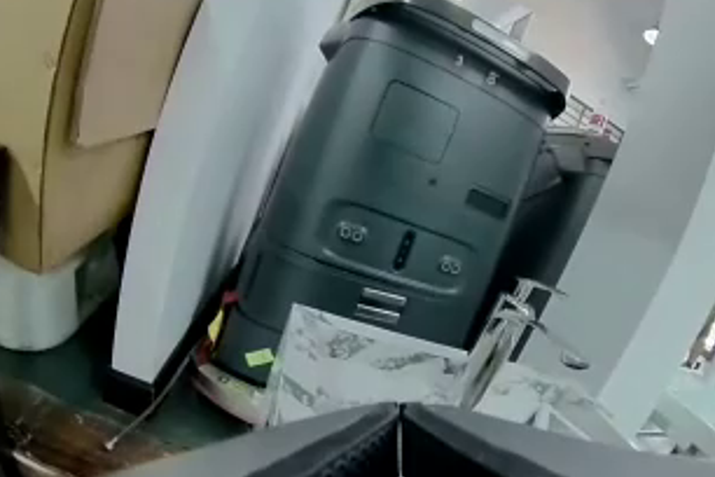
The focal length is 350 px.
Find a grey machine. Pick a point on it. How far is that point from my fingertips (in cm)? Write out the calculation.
Where the fingertips would meet: pixel (421, 392), depth ≈ 11.0 cm
Grey machine: pixel (421, 192), depth ≈ 71.1 cm
Ahead = object depth − fingertip depth = 71.1 − 11.0 = 60.1 cm
Right of the fingertips ≈ 4.2 cm
Down from the fingertips ≈ -12.9 cm
Distance = √(ahead² + right² + down²) = √(60.1² + 4.2² + (-12.9)²) = 61.6 cm
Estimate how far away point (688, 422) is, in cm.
57.4
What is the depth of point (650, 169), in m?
0.596
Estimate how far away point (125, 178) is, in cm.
50.1
